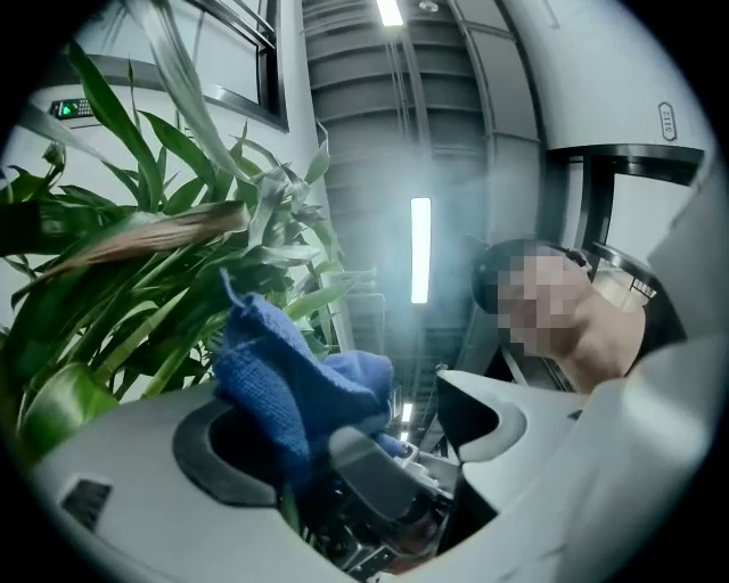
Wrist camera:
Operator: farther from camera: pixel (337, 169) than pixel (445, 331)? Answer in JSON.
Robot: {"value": false}
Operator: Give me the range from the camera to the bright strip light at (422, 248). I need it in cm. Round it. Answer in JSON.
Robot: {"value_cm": 210}
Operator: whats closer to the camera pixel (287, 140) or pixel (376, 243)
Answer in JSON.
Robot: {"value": "pixel (287, 140)"}
